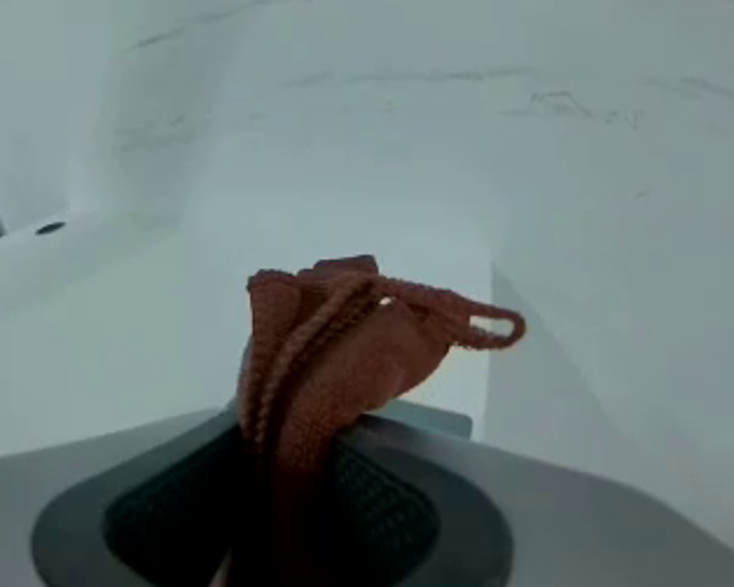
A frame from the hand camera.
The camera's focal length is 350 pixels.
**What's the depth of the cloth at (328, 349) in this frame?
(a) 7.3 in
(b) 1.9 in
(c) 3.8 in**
c

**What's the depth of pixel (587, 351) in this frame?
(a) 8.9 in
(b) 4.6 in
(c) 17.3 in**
c

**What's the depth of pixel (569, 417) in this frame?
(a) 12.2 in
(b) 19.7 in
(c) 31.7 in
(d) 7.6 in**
b

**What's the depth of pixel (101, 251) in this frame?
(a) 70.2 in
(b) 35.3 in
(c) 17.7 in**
c

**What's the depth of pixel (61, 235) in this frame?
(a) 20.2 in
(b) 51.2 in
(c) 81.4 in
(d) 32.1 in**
a

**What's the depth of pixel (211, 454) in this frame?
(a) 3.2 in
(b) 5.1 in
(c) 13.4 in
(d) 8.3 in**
a

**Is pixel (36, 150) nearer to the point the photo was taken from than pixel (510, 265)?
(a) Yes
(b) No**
b

